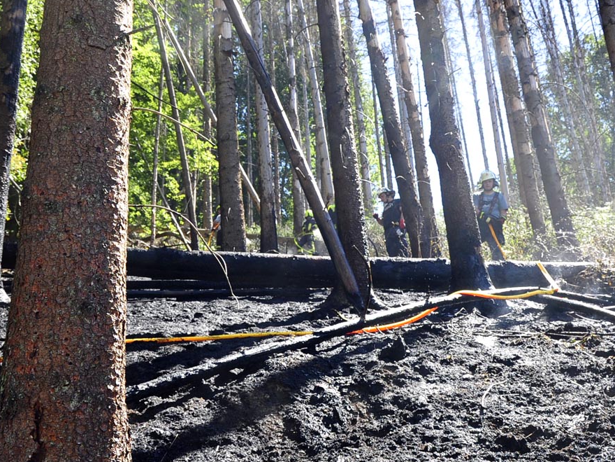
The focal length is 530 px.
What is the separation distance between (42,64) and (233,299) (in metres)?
4.09

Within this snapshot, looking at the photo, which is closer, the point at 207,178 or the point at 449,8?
the point at 207,178

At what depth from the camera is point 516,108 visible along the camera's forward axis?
11.2 metres

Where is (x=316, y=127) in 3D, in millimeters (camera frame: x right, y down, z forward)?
(263, -3140, 16040)

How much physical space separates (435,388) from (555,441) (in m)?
0.85

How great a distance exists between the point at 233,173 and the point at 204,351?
20.6ft

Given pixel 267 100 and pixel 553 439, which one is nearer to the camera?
pixel 553 439

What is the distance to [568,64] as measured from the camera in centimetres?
3019

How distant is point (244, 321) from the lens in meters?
5.10

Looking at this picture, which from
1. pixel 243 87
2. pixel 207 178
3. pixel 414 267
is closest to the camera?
pixel 414 267

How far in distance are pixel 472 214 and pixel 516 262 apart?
1.44 metres

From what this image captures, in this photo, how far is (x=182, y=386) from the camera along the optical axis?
337cm

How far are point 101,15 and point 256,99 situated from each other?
1345cm

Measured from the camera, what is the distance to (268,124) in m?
13.6

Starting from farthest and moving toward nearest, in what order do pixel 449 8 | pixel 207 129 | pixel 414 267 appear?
pixel 449 8
pixel 207 129
pixel 414 267

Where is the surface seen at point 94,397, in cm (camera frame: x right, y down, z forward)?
(-74, 58, 182)

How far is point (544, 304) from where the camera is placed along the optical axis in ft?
18.6

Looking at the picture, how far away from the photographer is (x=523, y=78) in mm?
11134

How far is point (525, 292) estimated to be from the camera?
5.87 meters

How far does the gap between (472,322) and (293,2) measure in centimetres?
2462

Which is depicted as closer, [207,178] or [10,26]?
[10,26]

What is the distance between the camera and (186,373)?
3.33 meters

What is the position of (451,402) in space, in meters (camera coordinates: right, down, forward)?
(0.93, 1.11, 3.41)
